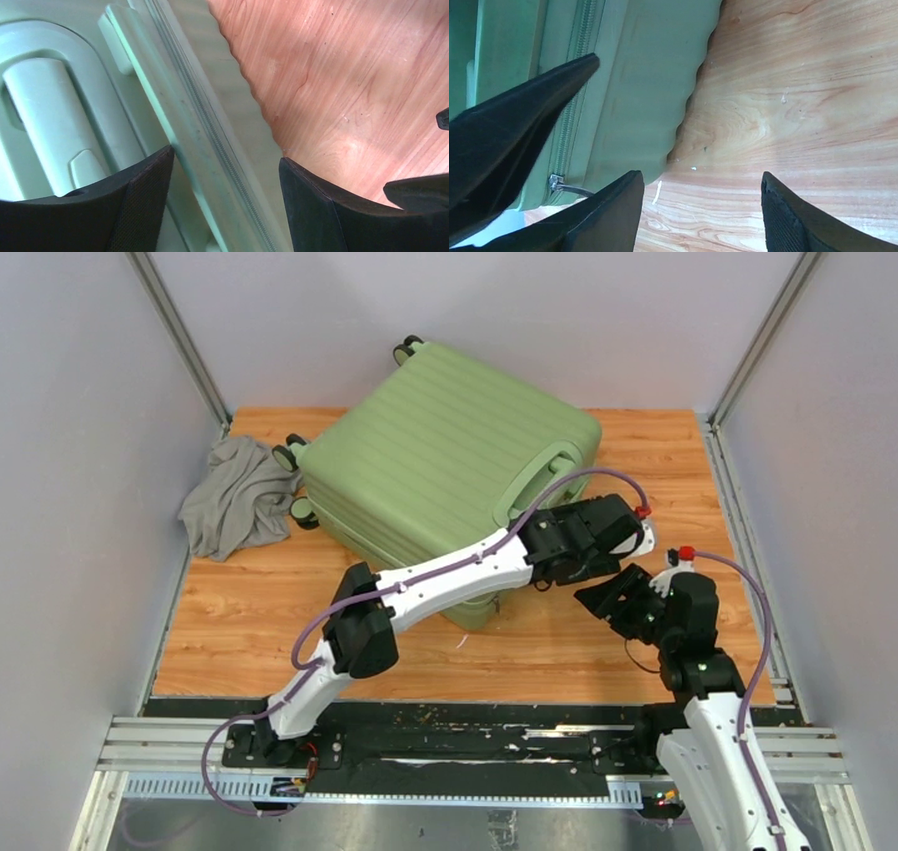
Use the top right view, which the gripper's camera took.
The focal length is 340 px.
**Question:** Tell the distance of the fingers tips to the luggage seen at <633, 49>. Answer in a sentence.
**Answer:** From the end effector fingertips to the luggage seen at <633, 49> it is 4.9 inches.

